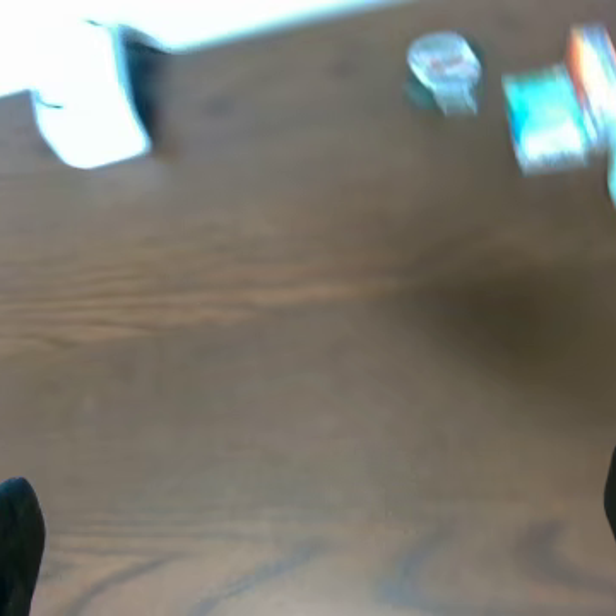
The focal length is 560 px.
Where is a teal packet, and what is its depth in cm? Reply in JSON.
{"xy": [543, 103], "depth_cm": 45.6}
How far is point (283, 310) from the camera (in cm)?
46.0
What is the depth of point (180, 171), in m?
0.547
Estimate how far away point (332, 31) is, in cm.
58.1
